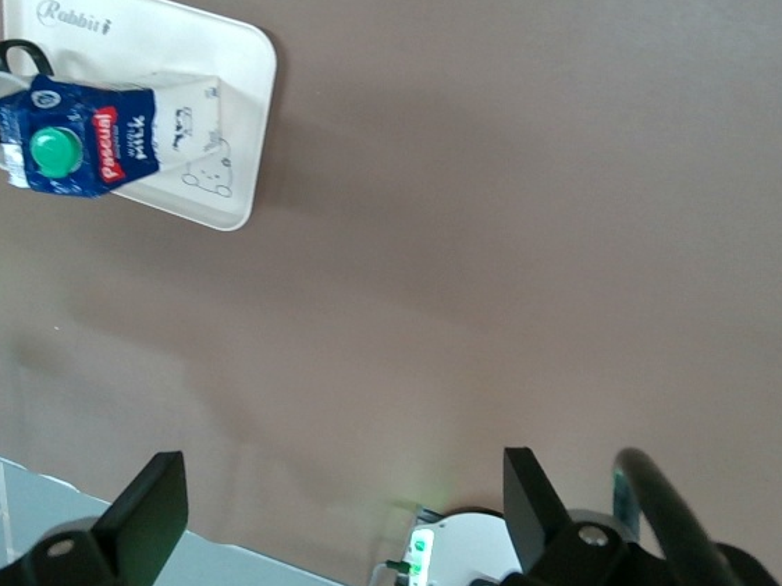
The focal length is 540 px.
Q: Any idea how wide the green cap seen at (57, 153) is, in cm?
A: Approximately 3.4 cm
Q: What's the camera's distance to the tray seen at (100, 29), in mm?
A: Approximately 556 mm
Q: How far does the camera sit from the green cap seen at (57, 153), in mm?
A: Approximately 387 mm
